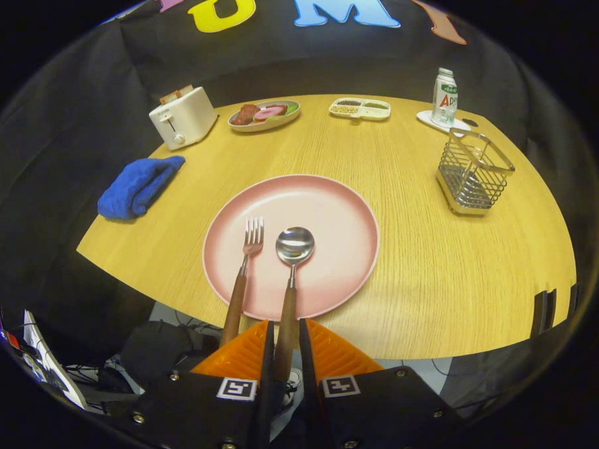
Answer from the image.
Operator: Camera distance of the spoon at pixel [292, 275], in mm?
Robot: 212
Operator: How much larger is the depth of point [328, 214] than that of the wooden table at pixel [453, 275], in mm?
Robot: 75
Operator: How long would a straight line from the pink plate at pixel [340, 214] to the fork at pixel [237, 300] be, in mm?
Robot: 166
